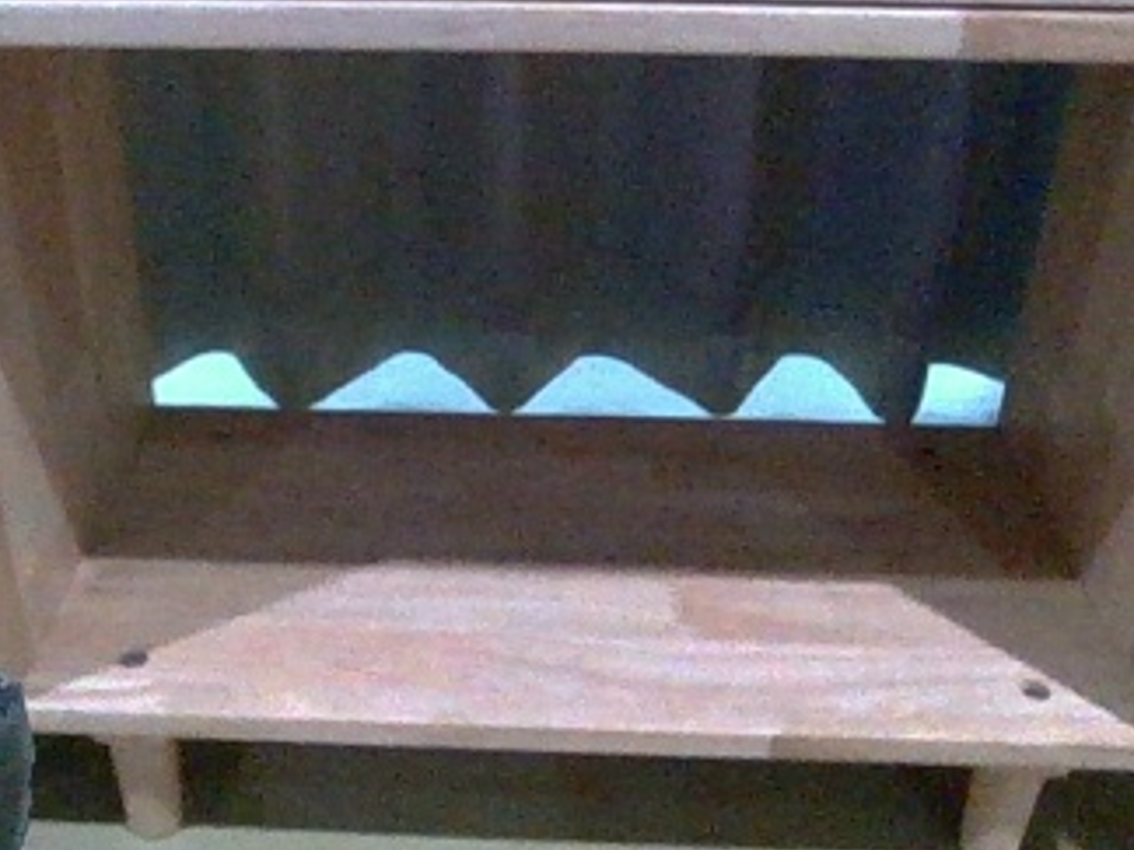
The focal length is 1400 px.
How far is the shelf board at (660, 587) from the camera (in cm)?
74.5
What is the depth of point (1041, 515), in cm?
78.7
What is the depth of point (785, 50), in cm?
46.7
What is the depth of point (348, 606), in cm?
73.7
